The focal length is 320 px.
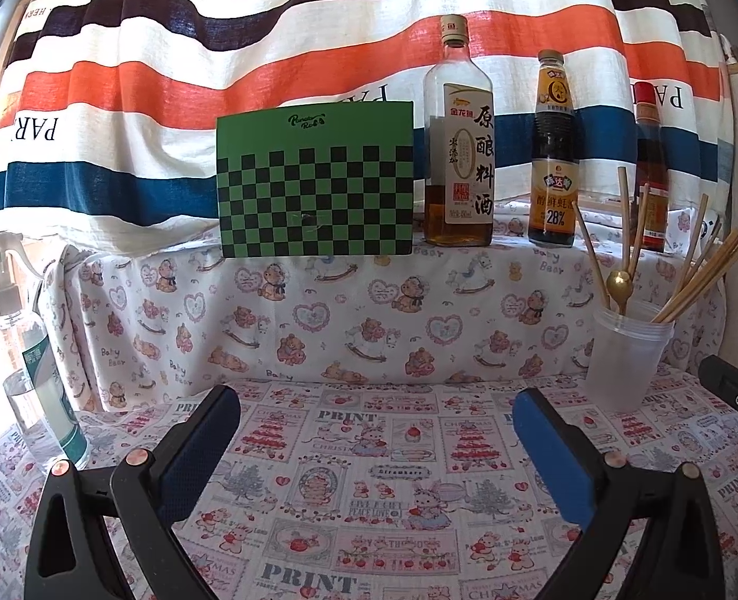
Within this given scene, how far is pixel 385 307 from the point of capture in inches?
12.40

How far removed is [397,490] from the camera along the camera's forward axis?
0.202m

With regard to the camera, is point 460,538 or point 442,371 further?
point 442,371

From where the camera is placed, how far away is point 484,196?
0.968ft

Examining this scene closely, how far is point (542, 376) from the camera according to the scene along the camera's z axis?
13.20 inches

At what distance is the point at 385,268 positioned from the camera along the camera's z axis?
0.983 ft

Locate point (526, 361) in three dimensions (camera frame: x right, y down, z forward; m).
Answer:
(0.175, 0.069, 0.327)

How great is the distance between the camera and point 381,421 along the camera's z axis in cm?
28.0

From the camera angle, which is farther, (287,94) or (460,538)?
(287,94)

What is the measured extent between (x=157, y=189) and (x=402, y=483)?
0.378m

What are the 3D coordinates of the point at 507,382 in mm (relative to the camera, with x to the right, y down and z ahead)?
(156, 93, 333)

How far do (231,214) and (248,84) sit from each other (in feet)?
0.550

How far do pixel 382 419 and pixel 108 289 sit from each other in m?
0.371

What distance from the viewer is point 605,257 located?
0.291 metres

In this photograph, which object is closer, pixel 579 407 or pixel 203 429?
pixel 203 429

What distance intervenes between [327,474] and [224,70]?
453 mm

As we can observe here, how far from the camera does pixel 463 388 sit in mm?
327
